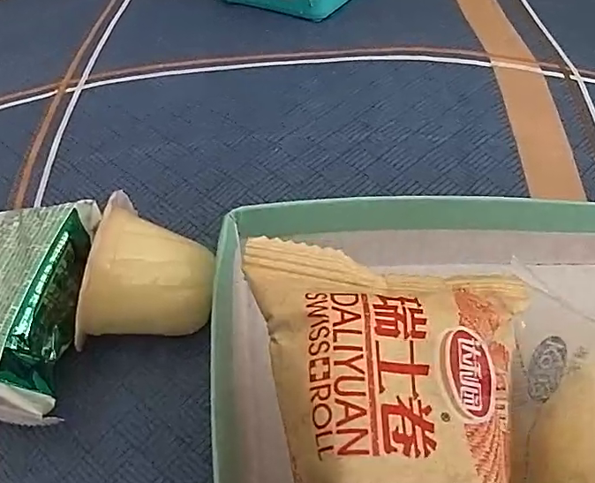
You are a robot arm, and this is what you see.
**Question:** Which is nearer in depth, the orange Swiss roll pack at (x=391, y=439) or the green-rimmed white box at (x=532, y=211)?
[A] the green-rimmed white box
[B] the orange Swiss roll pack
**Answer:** [B]

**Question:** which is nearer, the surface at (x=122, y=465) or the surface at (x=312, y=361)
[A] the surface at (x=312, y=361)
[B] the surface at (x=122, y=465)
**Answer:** [A]

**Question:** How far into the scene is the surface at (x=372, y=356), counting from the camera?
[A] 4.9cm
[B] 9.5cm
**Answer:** [B]

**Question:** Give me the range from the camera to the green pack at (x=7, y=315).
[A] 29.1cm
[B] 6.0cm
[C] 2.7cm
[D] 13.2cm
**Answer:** [D]

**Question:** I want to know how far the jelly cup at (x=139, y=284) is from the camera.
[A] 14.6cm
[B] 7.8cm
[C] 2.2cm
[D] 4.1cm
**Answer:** [A]

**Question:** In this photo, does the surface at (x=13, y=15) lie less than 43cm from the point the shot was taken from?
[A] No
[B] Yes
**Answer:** [B]

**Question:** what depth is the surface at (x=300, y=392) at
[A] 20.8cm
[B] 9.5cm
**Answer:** [B]

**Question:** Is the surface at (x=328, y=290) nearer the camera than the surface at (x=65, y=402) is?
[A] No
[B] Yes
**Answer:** [B]

